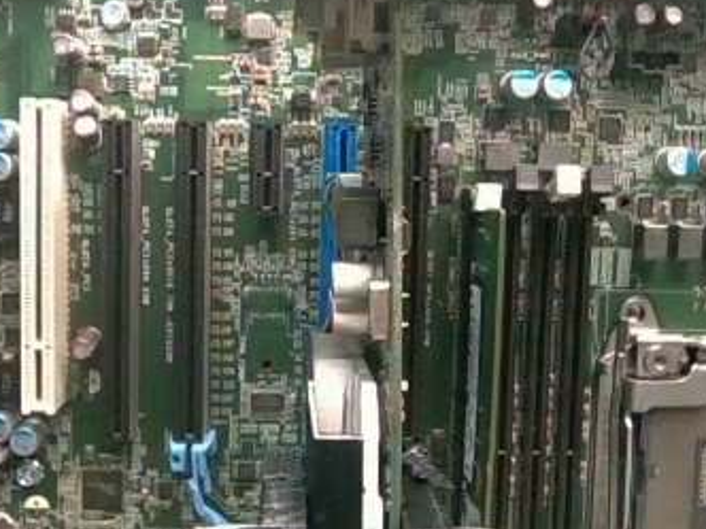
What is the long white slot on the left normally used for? Plugging in an expansion card
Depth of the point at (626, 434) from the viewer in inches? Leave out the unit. 9.9
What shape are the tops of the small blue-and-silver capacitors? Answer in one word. Round
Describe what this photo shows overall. The photo is a close-up of a green computer circuit board covered in small electronic parts. Several long slots run up and down it, including a white one on the left and a blue one near the middle with a card standing in it. On the right are memory slots and part of a metal-framed processor socket.
